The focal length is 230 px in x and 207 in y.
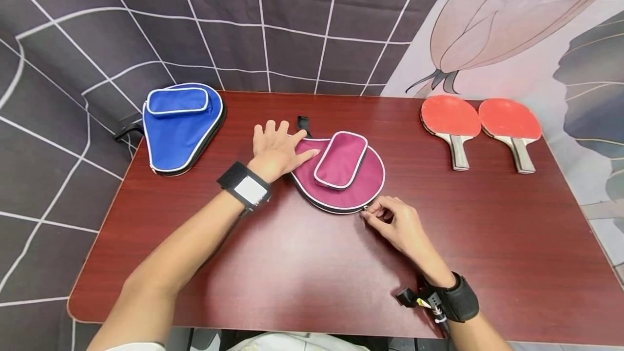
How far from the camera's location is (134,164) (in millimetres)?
517

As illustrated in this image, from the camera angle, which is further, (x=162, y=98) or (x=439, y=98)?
(x=439, y=98)

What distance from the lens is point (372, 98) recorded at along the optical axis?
628 millimetres

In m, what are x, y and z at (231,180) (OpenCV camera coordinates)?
(-0.121, 0.007, 0.356)

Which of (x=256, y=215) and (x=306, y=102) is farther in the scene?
(x=306, y=102)

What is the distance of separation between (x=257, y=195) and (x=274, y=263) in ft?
0.566

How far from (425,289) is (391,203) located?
16.6cm

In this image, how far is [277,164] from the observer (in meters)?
0.387

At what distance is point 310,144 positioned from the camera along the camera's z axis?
50.1 centimetres

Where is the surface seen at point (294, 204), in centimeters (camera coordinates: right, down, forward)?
(-3.0, 6.4, 47.2)

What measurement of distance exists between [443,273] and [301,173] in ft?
0.999

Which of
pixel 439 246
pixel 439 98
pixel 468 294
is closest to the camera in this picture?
pixel 468 294

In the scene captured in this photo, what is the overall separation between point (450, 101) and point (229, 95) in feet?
1.924

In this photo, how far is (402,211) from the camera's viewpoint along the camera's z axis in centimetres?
38.9

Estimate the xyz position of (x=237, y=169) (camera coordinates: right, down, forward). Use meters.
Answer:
(-0.114, -0.013, 0.364)

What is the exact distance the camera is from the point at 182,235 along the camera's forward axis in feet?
1.020

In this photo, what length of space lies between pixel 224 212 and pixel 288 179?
171 mm

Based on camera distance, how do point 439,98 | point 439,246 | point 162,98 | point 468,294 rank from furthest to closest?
1. point 439,98
2. point 162,98
3. point 439,246
4. point 468,294

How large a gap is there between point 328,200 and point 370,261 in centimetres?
15.1

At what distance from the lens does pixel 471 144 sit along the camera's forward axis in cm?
54.9

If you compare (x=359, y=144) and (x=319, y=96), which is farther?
(x=319, y=96)

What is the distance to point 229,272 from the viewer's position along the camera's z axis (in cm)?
42.2

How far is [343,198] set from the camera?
44.9cm
